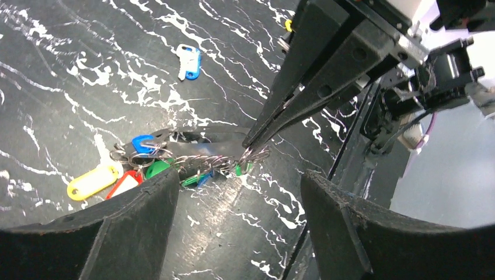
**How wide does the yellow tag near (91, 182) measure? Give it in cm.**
2.3 cm

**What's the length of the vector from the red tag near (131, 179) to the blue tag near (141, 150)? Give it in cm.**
4.9 cm

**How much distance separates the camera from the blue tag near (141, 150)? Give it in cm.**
23.4 cm

